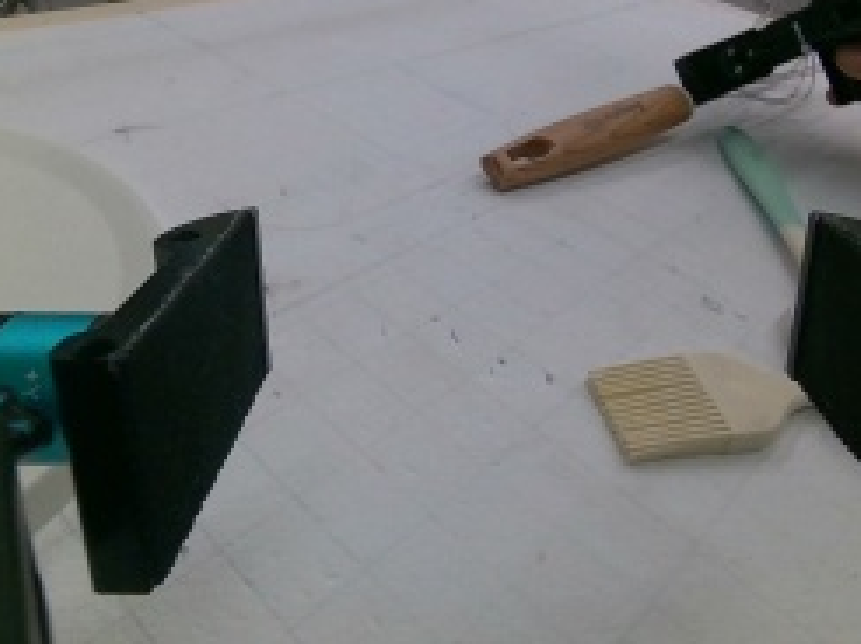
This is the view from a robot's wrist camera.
Q1. Which side of the wooden whisk handle would you tap to send it toward the middle of the picture, left or right?
A1. Right

Q2. Should the camera pan left to bring the wooden whisk handle to the centre of the shot?
A2. No

